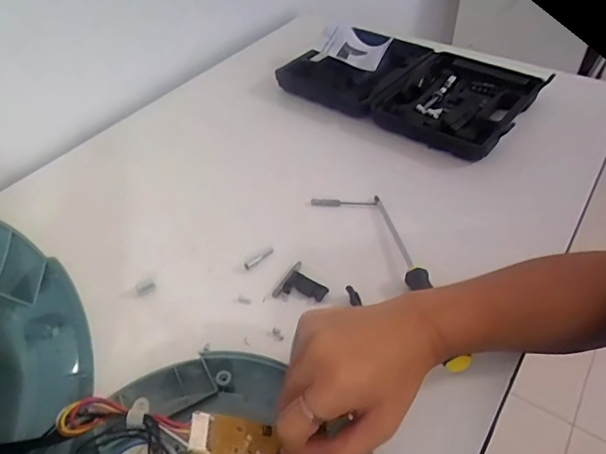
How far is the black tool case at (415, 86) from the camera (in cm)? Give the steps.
Opposite edges: (275, 70), (514, 126)
Actual span across the line of sight ≈ 36.7 cm
Span in pixels = √((514 - 275)² + (126 - 70)²) = 245 px
Focal length ≈ 480 px
Depth = focal length × actual span / span in pixels = 480 × 36.7 / 245 = 71.9 cm
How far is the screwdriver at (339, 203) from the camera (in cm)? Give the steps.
Opposite edges: (310, 202), (376, 204)
Actual span across the line of sight ≈ 7.7 cm
Span in pixels = √((376 - 310)² + (204 - 202)²) = 66 px
Depth = focal length × actual span / span in pixels = 480 × 7.7 / 66 = 56.0 cm
